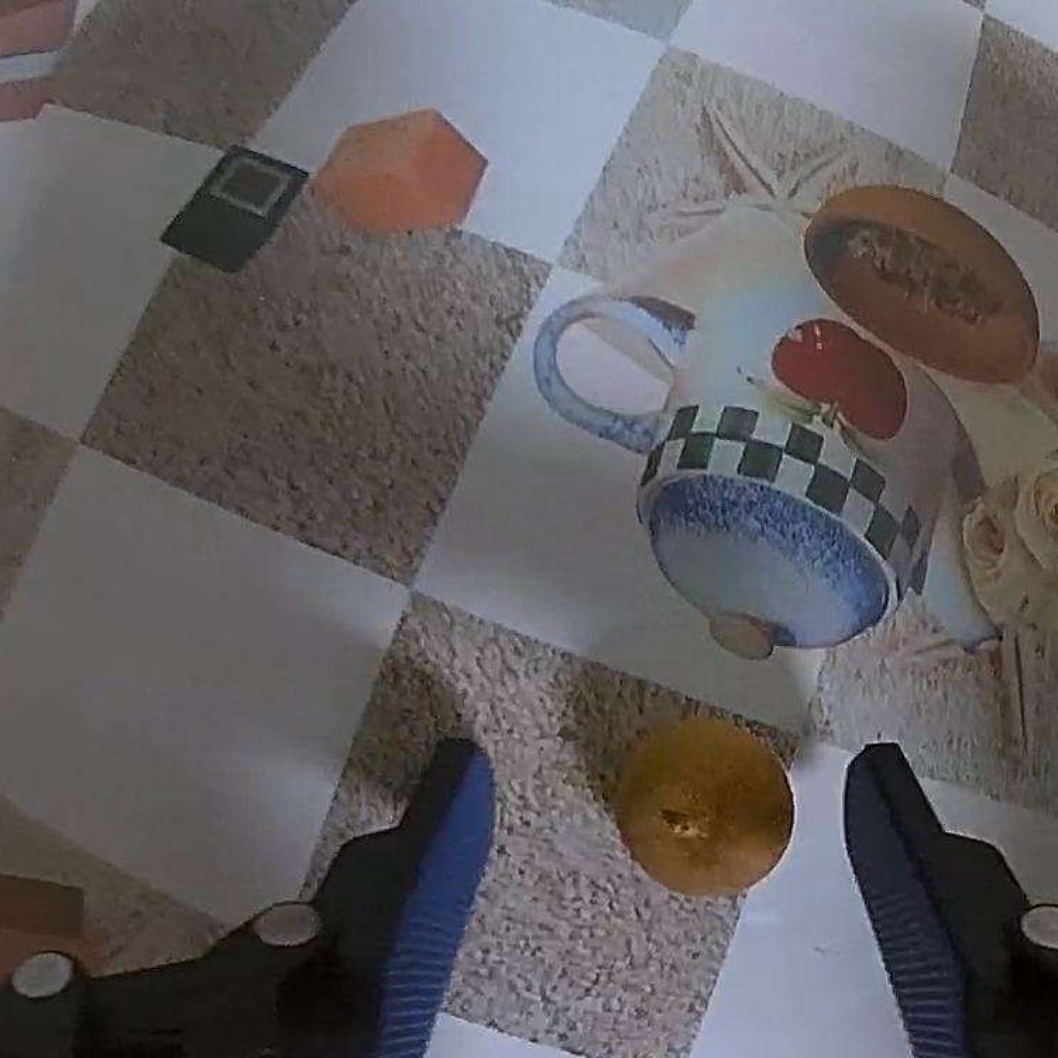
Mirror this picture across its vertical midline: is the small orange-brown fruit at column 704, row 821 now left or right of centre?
left
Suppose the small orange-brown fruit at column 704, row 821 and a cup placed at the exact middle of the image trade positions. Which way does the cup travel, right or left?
right
